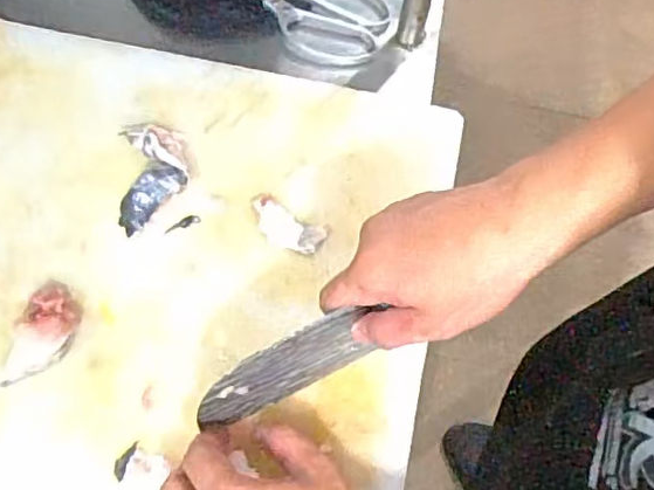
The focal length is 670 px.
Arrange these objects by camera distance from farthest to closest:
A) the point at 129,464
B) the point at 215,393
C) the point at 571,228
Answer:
the point at 129,464
the point at 215,393
the point at 571,228

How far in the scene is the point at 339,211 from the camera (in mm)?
526

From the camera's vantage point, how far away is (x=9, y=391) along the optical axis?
467 millimetres

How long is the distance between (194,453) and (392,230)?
179mm

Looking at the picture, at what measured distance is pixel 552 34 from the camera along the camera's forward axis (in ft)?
5.622

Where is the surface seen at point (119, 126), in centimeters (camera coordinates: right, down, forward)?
(-17.5, -10.0, 56.8)

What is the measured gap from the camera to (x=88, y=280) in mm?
504

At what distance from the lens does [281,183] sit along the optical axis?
0.531m

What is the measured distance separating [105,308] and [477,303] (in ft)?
0.930

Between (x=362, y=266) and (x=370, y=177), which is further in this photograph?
(x=370, y=177)

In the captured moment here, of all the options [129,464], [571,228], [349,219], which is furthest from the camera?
[349,219]

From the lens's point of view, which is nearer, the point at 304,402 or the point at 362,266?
the point at 362,266

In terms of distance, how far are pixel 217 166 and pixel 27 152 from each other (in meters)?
0.169

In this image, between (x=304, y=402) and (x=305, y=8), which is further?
(x=305, y=8)

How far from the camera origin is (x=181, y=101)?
562mm

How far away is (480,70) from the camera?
1.656m

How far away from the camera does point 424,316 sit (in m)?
0.365

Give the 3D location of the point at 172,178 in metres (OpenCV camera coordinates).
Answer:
(-0.120, -0.052, 0.523)

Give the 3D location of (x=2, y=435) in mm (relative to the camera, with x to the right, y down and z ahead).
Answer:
(-219, 129, 453)

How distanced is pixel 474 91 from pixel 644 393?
3.983 feet

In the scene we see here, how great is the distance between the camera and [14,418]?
458mm

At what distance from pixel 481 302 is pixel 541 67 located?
1483 mm

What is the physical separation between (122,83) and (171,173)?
0.114 metres
